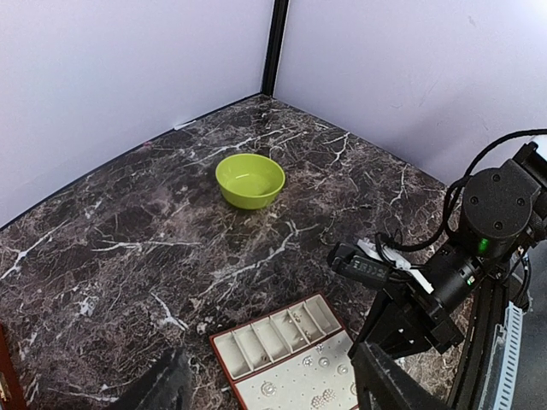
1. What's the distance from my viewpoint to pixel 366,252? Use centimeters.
Roughly 23.5 cm.
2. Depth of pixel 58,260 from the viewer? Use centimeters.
36.1 cm, roughly.
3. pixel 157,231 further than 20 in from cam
No
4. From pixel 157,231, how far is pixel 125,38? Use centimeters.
Roughly 36.4 cm.
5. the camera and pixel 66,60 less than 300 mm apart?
No
